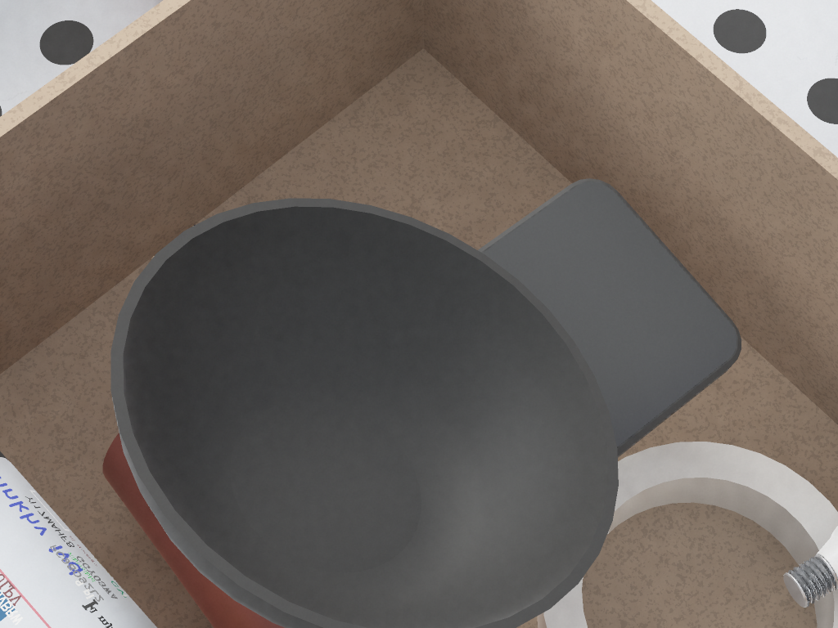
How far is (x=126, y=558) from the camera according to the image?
540 mm

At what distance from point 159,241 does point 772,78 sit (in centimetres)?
23.1

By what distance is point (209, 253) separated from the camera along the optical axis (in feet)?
1.458

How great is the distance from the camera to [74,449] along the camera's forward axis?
0.556m

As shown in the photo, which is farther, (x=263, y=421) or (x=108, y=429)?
(x=108, y=429)

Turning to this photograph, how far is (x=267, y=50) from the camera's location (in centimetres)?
54.3

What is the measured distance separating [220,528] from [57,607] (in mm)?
46

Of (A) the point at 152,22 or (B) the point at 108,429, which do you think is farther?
(B) the point at 108,429

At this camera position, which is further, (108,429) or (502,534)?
(108,429)

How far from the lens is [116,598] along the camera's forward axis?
420mm

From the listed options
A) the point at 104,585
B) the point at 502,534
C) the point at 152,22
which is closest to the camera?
the point at 104,585

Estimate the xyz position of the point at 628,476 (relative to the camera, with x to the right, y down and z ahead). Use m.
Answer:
(0.065, 0.051, 0.528)

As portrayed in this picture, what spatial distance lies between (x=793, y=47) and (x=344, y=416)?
259mm

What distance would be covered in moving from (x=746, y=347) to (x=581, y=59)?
115mm

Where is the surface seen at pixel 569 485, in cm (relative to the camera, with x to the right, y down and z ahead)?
(4.0, 4.5, 44.7)

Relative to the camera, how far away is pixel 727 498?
540 millimetres

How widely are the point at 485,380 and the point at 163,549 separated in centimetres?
11.0

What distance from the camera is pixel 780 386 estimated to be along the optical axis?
1.860ft

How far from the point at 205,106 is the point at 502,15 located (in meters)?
0.102

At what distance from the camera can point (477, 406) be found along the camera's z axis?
472mm

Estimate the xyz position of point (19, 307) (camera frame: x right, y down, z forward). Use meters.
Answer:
(-0.128, -0.002, 0.545)

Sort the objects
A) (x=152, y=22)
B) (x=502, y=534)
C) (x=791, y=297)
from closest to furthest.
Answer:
(x=502, y=534), (x=152, y=22), (x=791, y=297)

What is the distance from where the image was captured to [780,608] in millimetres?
534
